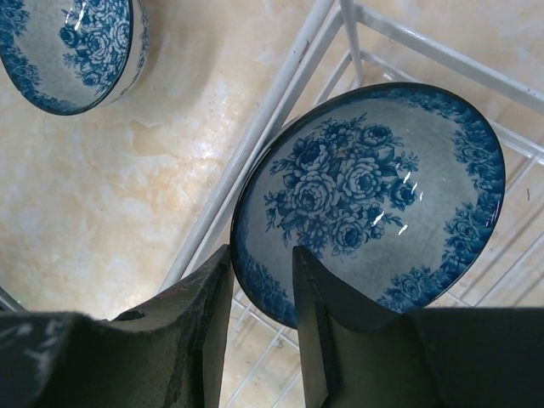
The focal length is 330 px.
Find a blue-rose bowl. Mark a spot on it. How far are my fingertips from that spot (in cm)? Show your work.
Where the fingertips would meet: at (263, 252), depth ≈ 14.9 cm
Blue-rose bowl: at (365, 188), depth ≈ 16.3 cm
Ahead = object depth - fingertip depth = 16.3 - 14.9 = 1.4 cm
Right of the fingertips ≈ 5.0 cm
Down from the fingertips ≈ -2.9 cm
Distance = sqrt(ahead^2 + right^2 + down^2) = sqrt(1.4^2 + 5.0^2 + (-2.9)^2) = 5.9 cm
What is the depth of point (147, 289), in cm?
30.4
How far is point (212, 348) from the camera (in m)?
0.093
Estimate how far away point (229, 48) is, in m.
0.246
